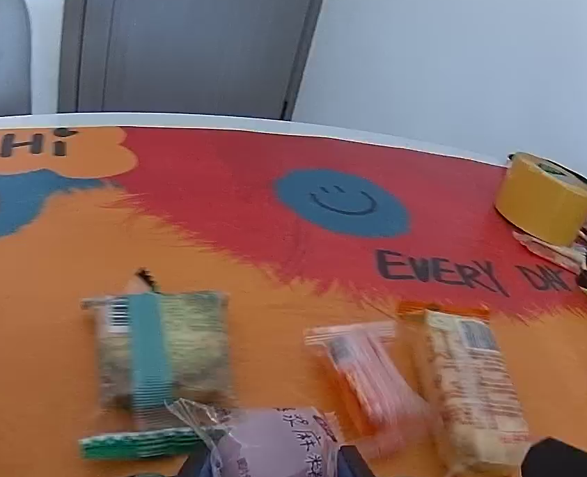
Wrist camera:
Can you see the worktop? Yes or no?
Yes
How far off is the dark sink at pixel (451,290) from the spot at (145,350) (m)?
Not in this picture
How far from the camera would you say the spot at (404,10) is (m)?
1.299
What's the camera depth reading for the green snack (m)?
0.176
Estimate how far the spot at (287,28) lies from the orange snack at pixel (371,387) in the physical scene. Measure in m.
1.829
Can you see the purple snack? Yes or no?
Yes
